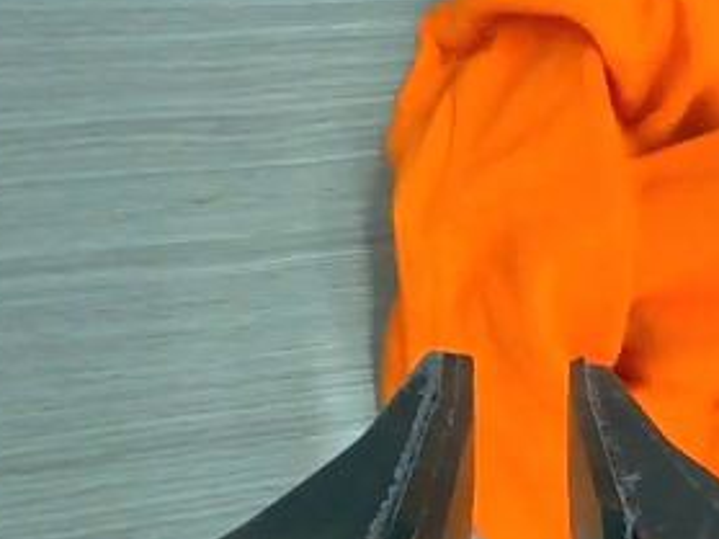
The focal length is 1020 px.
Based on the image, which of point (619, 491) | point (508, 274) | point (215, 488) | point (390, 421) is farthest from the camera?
point (215, 488)

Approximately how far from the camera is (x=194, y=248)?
1.216 ft

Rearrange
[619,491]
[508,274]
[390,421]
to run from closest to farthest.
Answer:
[619,491], [390,421], [508,274]

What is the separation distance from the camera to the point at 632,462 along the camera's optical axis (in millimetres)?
97

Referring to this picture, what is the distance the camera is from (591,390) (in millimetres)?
123

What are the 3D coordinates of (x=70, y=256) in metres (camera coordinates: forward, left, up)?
(0.365, 0.096, 0.005)

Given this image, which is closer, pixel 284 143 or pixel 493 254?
pixel 493 254

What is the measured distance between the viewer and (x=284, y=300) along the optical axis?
1.219ft

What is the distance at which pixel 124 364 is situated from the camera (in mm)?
362

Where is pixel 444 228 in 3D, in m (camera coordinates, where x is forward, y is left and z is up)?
(0.347, -0.030, 0.014)

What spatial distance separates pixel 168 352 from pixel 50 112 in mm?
93

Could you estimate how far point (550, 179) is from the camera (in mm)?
335

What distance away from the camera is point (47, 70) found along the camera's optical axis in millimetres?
375

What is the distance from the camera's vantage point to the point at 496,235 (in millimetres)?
339

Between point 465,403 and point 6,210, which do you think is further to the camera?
point 6,210

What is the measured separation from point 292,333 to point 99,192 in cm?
8.2

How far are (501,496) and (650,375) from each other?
6.7 cm

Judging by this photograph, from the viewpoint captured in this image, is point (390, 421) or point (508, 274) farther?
point (508, 274)

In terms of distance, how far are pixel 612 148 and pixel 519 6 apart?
6.5 cm

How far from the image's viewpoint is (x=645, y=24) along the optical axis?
348 mm

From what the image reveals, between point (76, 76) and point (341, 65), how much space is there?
9.3 cm

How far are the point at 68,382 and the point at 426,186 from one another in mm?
136

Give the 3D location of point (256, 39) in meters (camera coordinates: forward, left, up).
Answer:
(0.386, 0.037, 0.085)
